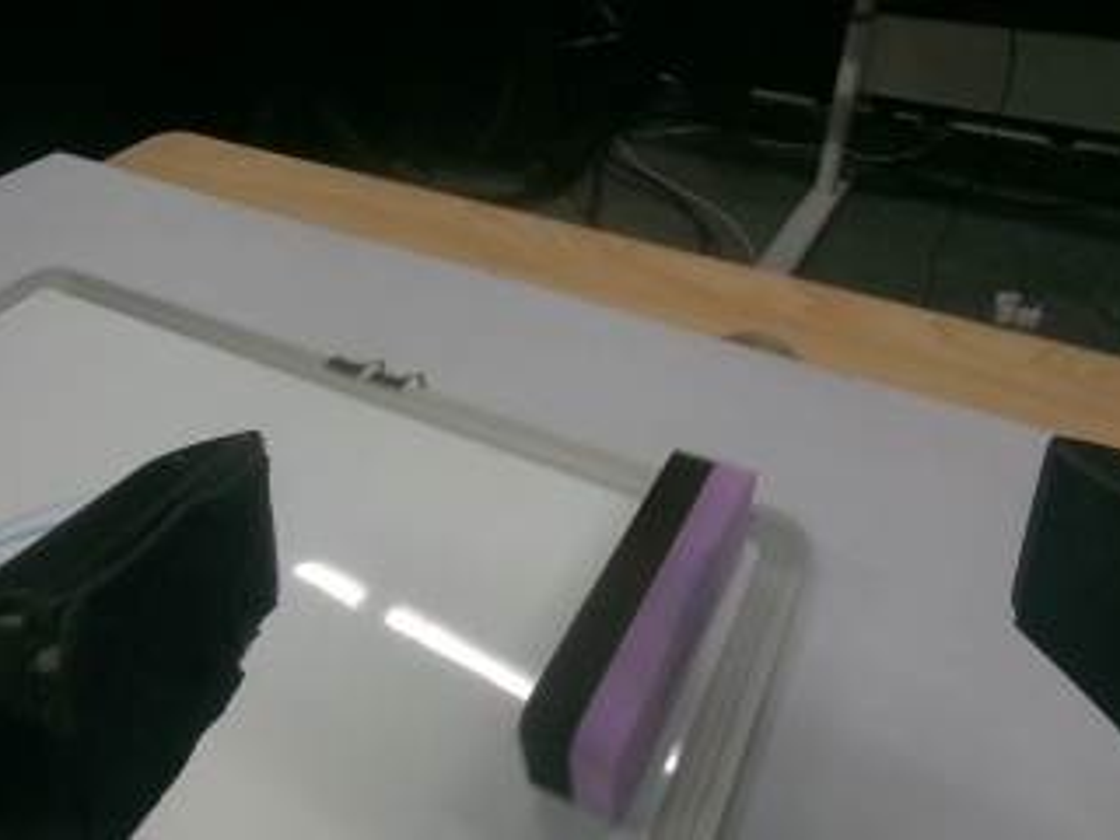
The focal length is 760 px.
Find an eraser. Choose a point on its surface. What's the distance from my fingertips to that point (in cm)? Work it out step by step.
Where the fingertips would meet: pixel (625, 463), depth ≈ 11.2 cm
Eraser: pixel (600, 698), depth ≈ 19.5 cm
Forward = object depth - fingertip depth = 19.5 - 11.2 = 8.3 cm
Right of the fingertips ≈ 0.0 cm
Down from the fingertips ≈ 6.5 cm
Distance = sqrt(forward^2 + right^2 + down^2) = sqrt(8.3^2 + 0.0^2 + 6.5^2) = 10.5 cm
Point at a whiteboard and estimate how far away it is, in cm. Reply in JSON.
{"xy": [449, 516], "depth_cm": 30.3}
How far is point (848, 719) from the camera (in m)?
0.247
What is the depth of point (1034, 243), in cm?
159.6
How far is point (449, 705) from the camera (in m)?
0.248
